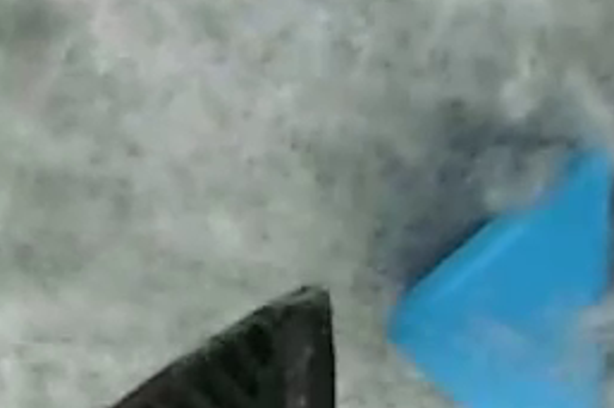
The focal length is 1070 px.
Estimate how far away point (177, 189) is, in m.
0.123
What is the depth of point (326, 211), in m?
0.124
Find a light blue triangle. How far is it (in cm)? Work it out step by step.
Location: (526, 335)
Edges: (391, 318), (588, 330)
Size in the image = sqrt((588 - 391)^2 + (330 - 318)^2) = 197 px
Physical size: about 2.3 cm
Depth = focal length * physical size / size in the image = 1070 * 2.3 / 197 = 12.5 cm
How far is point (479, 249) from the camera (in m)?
0.121
